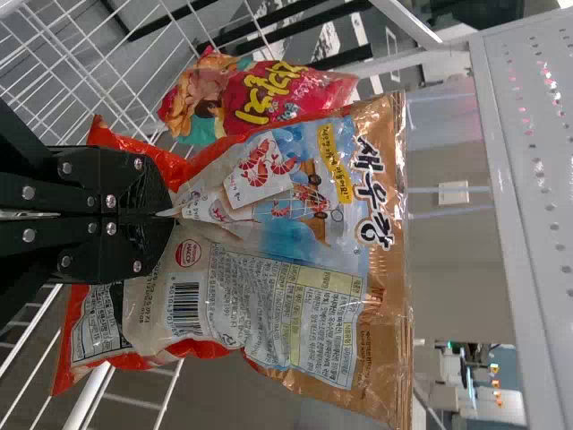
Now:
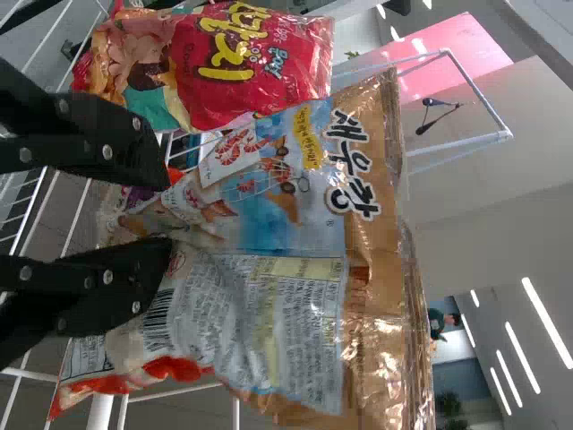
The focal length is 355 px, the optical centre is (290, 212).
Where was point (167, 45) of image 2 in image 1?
[223, 90]
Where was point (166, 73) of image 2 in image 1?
[219, 108]
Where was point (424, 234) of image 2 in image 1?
[480, 273]
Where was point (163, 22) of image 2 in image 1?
[222, 76]
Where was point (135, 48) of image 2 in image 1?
[204, 88]
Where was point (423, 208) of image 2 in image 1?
[485, 246]
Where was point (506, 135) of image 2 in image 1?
out of view
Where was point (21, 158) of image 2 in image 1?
on the gripper
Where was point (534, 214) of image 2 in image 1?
out of view
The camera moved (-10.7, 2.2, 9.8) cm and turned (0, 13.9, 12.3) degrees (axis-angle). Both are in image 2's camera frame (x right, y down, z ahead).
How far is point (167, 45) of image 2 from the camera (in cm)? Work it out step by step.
In image 1: (223, 90)
Lens distortion: small
With the camera's turn undone = (223, 90) rotated by (0, -13.9, -12.3) degrees = (100, 107)
Shift in x = 100 - 167 = -67 px
Pixels from centre = 100 - 290 = -190 px
Depth = (focal length * move right - pixels from centre * move ahead) / shift = (355 * (-10.7) - (-190) * 9.8) / (-67) = (-3798.5 - (-1862)) / (-67) = -1936.5 / (-67) = 28.9 cm
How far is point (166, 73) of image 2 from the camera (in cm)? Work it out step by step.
In image 1: (219, 108)
Lens distortion: small
With the camera's turn undone = (219, 108) rotated by (0, -13.9, -12.3) degrees = (100, 127)
Shift in x = 100 - 166 = -66 px
Pixels from centre = 100 - 290 = -190 px
Depth = (focal length * move right - pixels from centre * move ahead) / shift = (355 * (-10.7) - (-190) * 9.8) / (-66) = (-3798.5 - (-1862)) / (-66) = -1936.5 / (-66) = 29.3 cm
